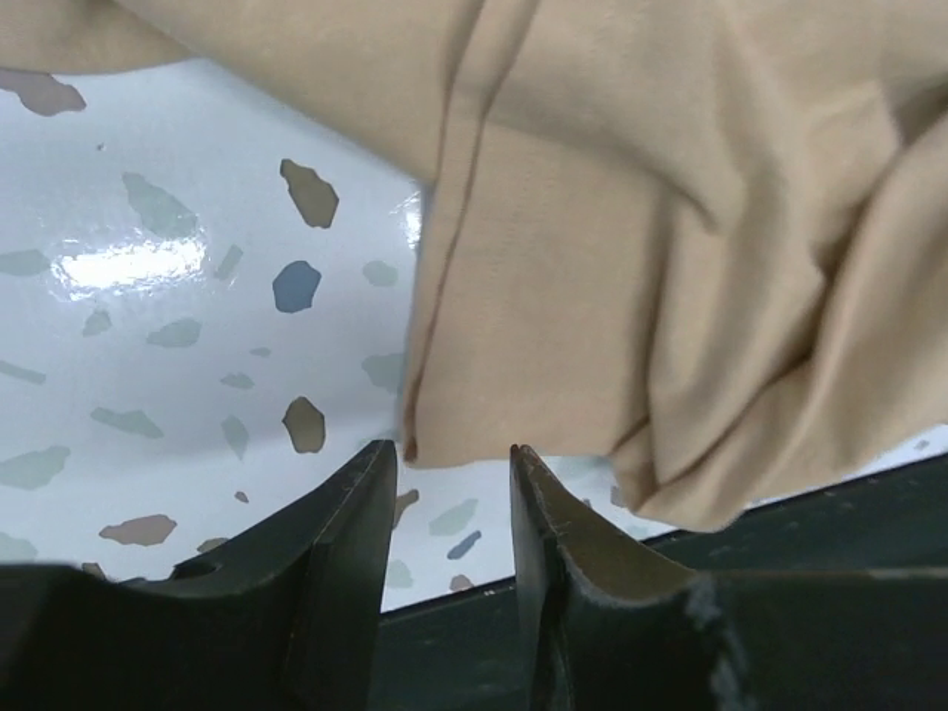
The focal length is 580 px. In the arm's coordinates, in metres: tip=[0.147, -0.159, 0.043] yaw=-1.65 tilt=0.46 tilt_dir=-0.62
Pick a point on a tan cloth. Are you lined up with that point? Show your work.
Tan cloth: pixel (683, 273)
Where the gripper would land: (425, 385)
Gap right in the image: about 0.077 m
Gap up in the image: about 0.035 m
Image right, in the arm's axes = (cos(yaw), sin(yaw)) = (cos(-1.65), sin(-1.65)) = (-0.079, -0.997)
Image up, in the arm's axes = (-sin(yaw), cos(yaw)) = (0.997, -0.079)
Move = gap right * image right + gap up * image up = 0.077 * (-0.079, -0.997) + 0.035 * (0.997, -0.079) = (0.029, -0.080) m
Goal = tip + move = (0.147, -0.159) + (0.029, -0.080) = (0.176, -0.239) m
Distance to move = sqrt(0.029^2 + (-0.080)^2) = 0.085 m
Lined up (within 0.02 m)? 0.085 >= 0.02, so no
